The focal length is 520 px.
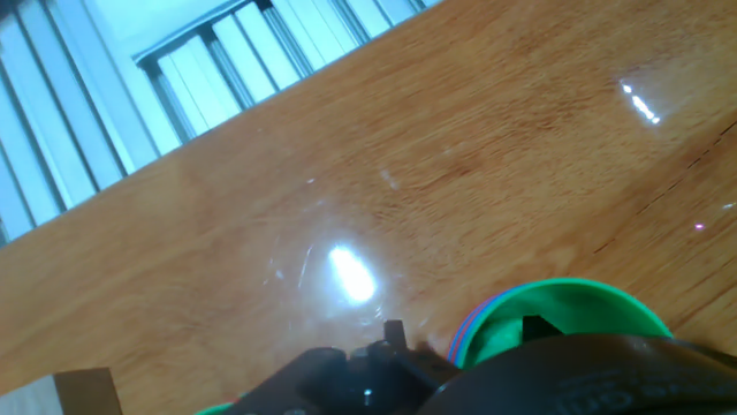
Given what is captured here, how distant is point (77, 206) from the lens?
0.34 m

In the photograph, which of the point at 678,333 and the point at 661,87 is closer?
the point at 678,333

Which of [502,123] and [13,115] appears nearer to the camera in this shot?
[502,123]

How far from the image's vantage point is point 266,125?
346 millimetres

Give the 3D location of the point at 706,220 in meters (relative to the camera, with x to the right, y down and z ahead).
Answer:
(0.199, 0.007, 0.315)

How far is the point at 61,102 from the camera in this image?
0.36m

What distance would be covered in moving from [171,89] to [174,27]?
4.4cm

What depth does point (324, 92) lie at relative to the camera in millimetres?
349

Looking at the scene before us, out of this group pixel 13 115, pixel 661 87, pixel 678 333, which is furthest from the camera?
pixel 13 115

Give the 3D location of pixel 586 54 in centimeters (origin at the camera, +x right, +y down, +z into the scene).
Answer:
(13.8, -10.2, 34.3)

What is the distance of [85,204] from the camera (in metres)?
0.34

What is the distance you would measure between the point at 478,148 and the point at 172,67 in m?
0.22

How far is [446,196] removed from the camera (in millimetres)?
328

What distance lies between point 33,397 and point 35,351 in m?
0.07

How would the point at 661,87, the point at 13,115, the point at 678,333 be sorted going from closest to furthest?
the point at 678,333 → the point at 661,87 → the point at 13,115

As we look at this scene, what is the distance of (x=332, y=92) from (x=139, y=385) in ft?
0.71

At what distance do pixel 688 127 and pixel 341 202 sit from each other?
0.22m

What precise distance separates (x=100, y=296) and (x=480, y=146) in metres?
0.26

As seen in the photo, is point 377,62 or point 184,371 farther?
point 377,62

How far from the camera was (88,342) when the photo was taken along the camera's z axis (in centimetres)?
32.0

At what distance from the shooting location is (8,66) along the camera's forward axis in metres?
0.37

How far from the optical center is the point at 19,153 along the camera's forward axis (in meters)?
0.35

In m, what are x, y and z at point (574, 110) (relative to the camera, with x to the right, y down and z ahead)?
(0.127, -0.064, 0.335)
